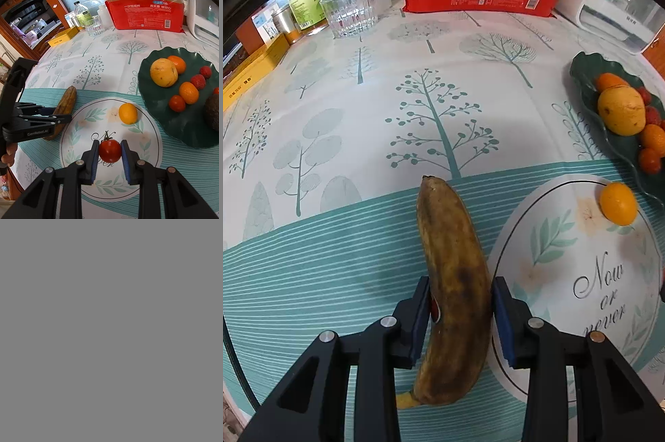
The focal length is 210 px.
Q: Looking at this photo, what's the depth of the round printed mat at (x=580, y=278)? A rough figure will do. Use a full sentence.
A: Along the camera's viewing axis, the round printed mat at (x=580, y=278) is 13 centimeters out.
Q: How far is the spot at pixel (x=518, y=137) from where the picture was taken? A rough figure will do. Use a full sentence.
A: By my estimate, the spot at pixel (x=518, y=137) is 15 centimeters from the camera.
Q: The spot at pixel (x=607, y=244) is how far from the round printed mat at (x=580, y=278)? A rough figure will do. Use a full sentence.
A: The actual distance between the round printed mat at (x=580, y=278) and the spot at pixel (x=607, y=244) is close to 4 centimeters.
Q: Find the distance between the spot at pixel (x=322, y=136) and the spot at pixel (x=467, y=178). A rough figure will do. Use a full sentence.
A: The real-world distance between the spot at pixel (x=322, y=136) and the spot at pixel (x=467, y=178) is approximately 13 centimeters.
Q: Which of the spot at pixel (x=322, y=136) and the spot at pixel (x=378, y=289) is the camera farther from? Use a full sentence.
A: Of the spot at pixel (x=322, y=136) and the spot at pixel (x=378, y=289), the one sitting further away is the spot at pixel (x=322, y=136).
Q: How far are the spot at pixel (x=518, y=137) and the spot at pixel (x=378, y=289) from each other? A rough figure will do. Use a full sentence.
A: distance from the spot at pixel (x=518, y=137) to the spot at pixel (x=378, y=289) is roughly 15 centimeters
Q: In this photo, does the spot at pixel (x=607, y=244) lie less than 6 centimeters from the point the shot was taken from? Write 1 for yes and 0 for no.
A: 0
